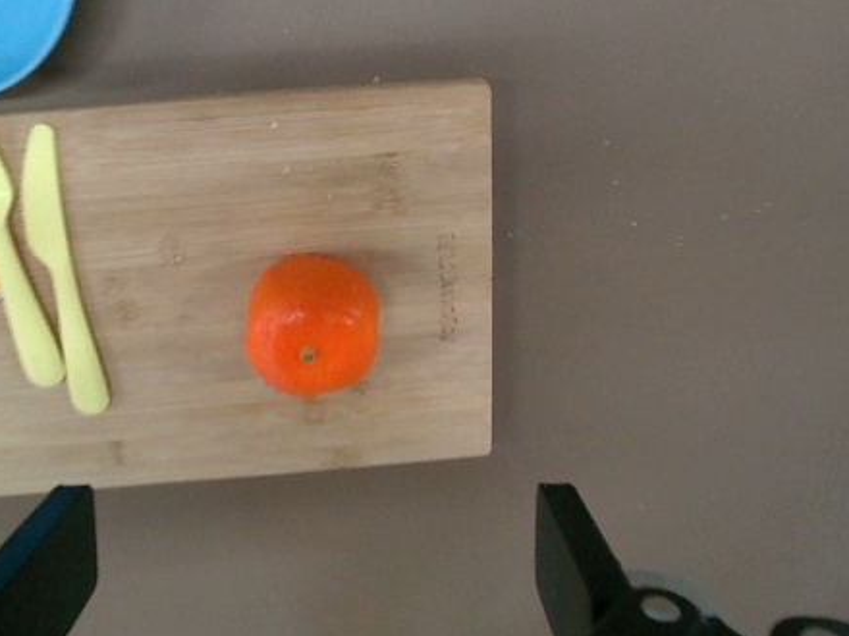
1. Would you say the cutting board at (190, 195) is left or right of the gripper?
Left
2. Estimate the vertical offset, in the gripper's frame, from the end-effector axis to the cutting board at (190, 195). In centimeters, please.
5.3 cm up
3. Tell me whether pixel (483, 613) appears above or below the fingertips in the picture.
Below
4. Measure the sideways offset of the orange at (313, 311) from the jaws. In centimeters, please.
1.6 cm to the left
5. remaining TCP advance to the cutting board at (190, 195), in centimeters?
24.5 cm
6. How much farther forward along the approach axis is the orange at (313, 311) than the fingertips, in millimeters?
208 mm
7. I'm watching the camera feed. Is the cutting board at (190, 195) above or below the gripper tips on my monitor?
Above
